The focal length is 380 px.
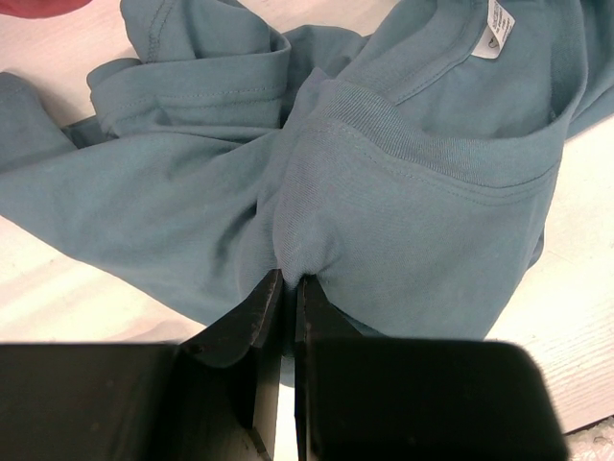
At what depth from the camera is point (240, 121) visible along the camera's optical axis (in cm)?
20.1

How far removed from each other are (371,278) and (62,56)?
0.779 feet

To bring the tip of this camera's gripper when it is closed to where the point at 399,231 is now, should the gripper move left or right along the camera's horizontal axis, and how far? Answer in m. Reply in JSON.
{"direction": "right", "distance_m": 0.042}

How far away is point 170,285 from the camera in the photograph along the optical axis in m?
0.225

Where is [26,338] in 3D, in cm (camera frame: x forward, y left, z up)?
(26.5, 19.8, -7.3)

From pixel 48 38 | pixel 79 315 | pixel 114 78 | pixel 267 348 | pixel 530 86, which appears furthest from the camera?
pixel 79 315

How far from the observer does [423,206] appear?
0.143 m

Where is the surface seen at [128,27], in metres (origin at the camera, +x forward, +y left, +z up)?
(0.187, 0.088, 0.105)

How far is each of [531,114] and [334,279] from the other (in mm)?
129

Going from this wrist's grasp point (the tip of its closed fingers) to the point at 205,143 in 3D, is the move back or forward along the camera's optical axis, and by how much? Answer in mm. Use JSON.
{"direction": "forward", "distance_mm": 51}

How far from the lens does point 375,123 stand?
0.142 m

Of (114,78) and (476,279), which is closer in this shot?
(476,279)

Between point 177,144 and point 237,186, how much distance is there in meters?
0.039

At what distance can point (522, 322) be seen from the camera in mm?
254

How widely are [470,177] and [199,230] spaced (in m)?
0.137

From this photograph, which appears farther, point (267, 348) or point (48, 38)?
point (48, 38)

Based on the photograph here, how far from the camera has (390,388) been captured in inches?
1.25

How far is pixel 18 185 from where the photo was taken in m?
0.201

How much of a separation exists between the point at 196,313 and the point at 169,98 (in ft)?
0.424

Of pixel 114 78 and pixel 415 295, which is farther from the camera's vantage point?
pixel 114 78

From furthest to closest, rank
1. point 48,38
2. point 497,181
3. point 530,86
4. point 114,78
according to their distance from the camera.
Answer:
point 48,38
point 114,78
point 530,86
point 497,181

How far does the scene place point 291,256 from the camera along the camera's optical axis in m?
0.127

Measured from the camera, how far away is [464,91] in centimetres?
17.4

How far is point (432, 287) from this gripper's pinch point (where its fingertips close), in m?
0.060

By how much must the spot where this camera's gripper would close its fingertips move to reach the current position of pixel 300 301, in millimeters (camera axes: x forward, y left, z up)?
(-36, -5, -3)

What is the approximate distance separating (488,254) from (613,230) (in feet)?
0.487

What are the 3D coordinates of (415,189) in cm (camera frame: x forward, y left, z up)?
(14.1, -4.2, 1.8)
